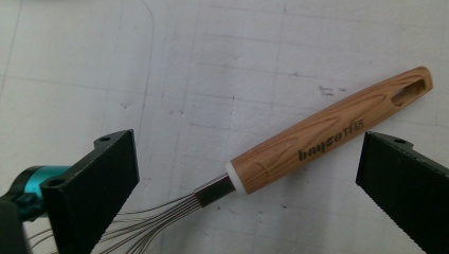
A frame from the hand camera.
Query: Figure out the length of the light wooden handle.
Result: Physically, the light wooden handle is about 4.7 inches in length.
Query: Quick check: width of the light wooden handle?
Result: A grasp on the light wooden handle requires a jaw opening of about 0.8 inches.
